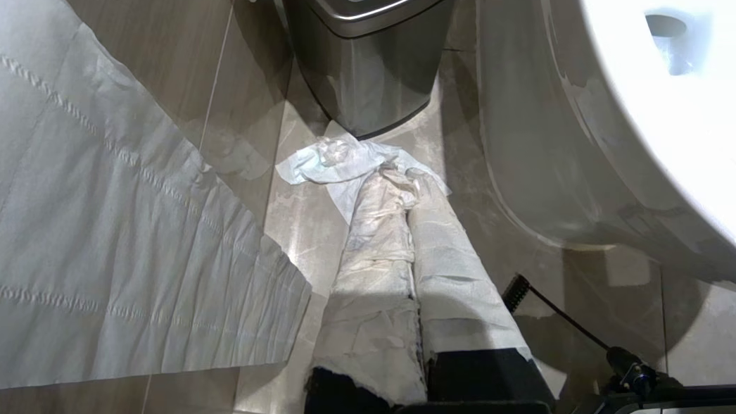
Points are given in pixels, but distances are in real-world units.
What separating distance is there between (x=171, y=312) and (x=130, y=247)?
2.16 inches

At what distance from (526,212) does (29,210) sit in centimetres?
67.4

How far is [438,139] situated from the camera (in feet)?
2.537

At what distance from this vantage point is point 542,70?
48.6cm

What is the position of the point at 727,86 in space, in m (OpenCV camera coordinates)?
(0.387, -0.130, 0.494)

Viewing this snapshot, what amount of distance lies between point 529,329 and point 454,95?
40.3cm

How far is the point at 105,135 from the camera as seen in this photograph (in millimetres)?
149

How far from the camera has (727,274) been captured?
1.042 ft

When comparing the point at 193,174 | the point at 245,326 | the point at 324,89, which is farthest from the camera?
the point at 324,89

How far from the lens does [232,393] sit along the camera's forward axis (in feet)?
2.119

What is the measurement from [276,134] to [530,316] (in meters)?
0.496

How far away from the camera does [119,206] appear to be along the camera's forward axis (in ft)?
0.534

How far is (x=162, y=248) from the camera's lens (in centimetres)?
19.9

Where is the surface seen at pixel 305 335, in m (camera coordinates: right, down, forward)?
(-0.096, 0.195, 0.690)

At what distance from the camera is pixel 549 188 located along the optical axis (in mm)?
610

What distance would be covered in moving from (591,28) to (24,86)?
315 mm

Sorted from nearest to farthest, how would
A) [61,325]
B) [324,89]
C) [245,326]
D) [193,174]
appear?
[61,325]
[193,174]
[245,326]
[324,89]

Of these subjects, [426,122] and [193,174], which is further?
[426,122]

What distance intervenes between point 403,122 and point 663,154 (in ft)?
1.715

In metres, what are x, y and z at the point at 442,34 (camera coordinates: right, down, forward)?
(0.098, -0.229, 0.606)

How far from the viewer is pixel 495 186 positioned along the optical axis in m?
0.749

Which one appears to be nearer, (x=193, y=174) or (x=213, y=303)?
(x=193, y=174)

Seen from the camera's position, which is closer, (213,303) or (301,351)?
(213,303)
